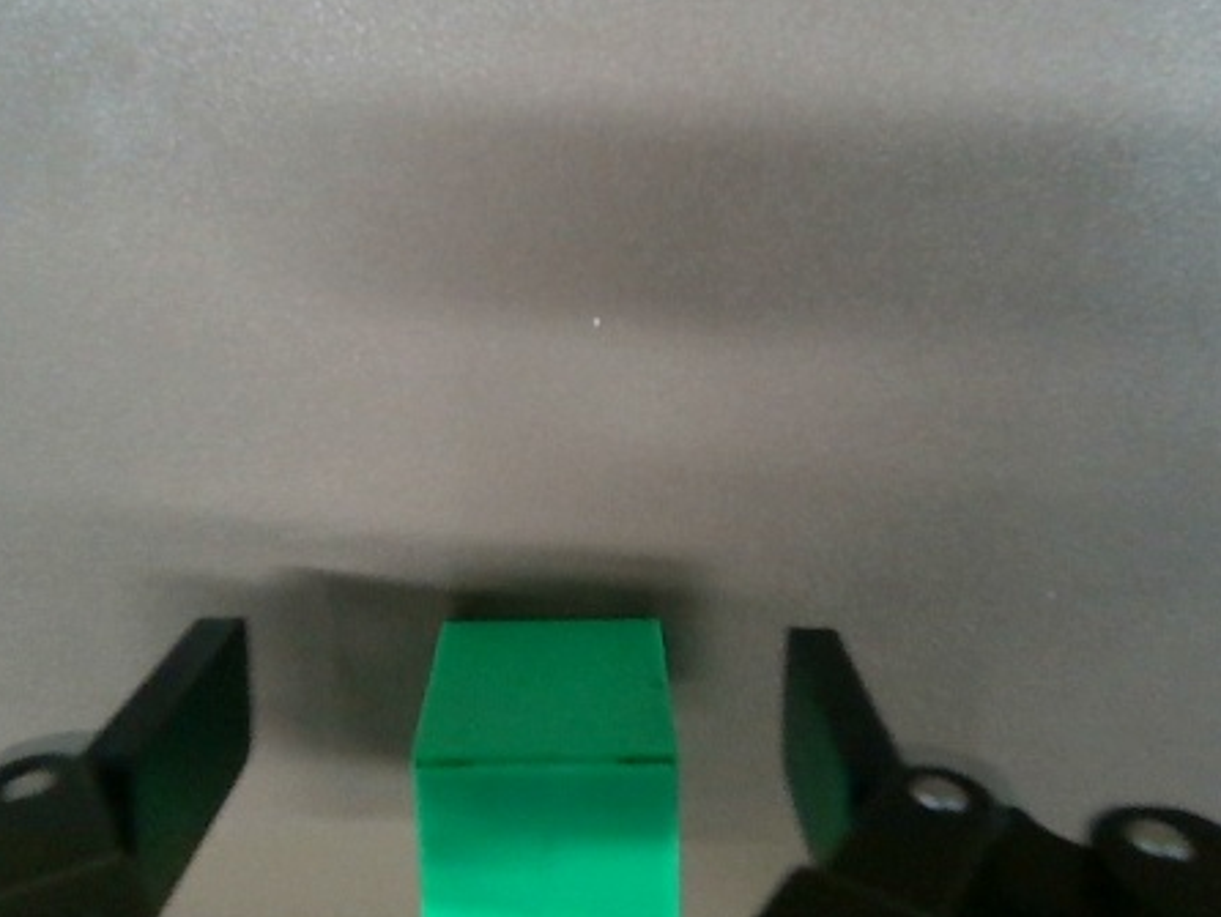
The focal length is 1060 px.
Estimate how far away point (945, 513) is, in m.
0.153
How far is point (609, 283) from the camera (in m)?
0.148
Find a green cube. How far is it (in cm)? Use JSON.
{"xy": [548, 745], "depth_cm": 12.8}
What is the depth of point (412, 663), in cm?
16.1
